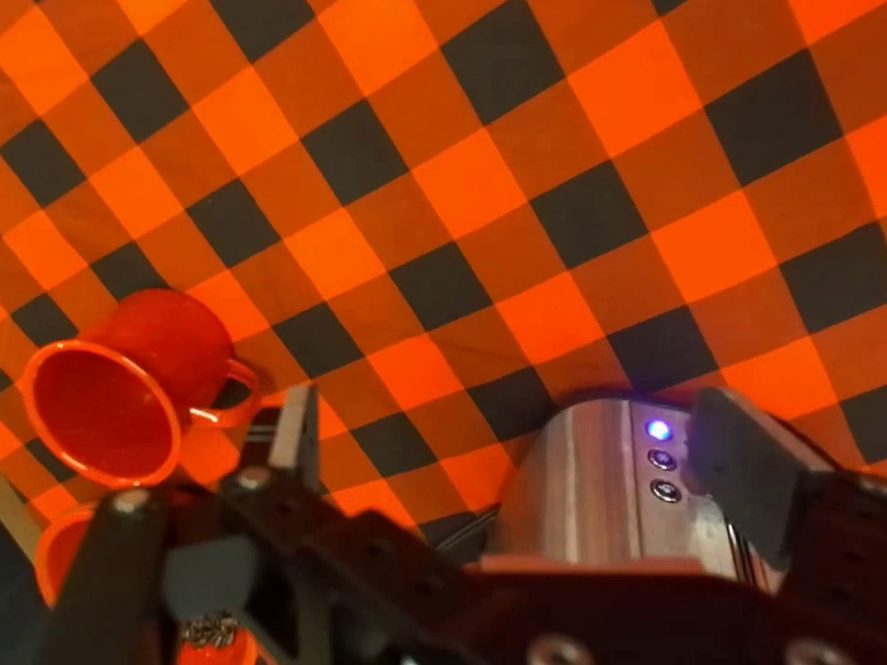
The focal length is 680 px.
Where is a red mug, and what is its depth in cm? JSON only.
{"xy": [120, 386], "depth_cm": 40.6}
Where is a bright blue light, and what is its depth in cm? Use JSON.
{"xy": [658, 430], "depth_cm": 29.9}
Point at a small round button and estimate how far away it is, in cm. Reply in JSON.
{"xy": [666, 492], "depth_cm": 26.4}
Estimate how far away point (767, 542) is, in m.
0.133
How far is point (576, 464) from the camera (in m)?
0.292
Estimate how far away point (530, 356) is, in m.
0.353
